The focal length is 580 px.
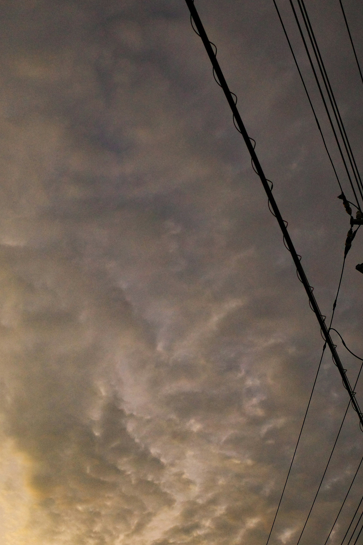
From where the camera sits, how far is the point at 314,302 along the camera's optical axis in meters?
8.29

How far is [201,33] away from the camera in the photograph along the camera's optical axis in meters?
5.25

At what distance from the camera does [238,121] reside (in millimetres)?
5763

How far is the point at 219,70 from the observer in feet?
18.1

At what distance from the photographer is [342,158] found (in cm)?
936

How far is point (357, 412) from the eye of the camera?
10.1 metres

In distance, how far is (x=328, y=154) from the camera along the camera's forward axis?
905 centimetres

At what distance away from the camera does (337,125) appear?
8738 millimetres

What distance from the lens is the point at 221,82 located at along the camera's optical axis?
18.2 feet

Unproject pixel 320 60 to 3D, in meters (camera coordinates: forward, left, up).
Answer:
(7.61, -1.79, 2.69)
